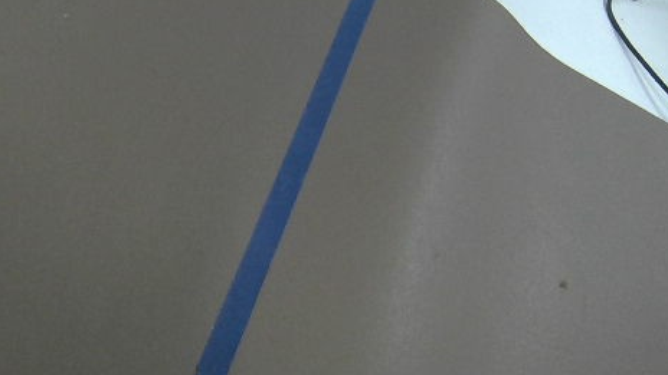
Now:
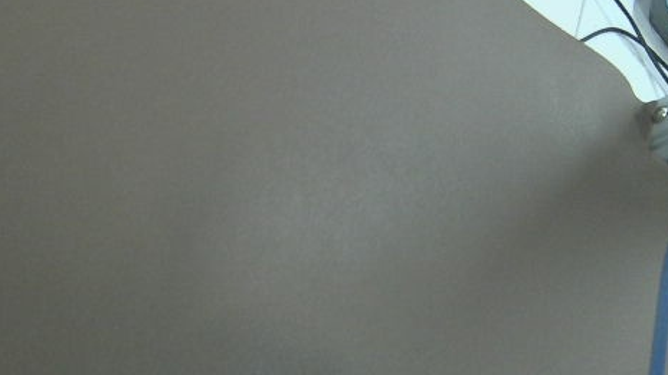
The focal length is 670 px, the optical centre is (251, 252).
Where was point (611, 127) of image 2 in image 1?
out of view
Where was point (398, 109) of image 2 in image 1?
out of view
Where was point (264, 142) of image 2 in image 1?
out of view
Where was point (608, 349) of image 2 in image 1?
out of view
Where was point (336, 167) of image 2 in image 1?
out of view
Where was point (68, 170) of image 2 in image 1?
out of view
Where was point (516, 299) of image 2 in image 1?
out of view
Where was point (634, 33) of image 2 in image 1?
out of view
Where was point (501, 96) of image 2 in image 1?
out of view
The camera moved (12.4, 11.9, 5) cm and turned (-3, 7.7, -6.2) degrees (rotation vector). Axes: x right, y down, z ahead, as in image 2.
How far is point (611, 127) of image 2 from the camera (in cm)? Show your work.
Same point in image 1: out of view, so can't triangulate
Estimated depth ≈ 33.5 cm
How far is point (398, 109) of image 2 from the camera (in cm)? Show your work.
Same point in image 1: out of view, so can't triangulate
Estimated depth ≈ 27.2 cm
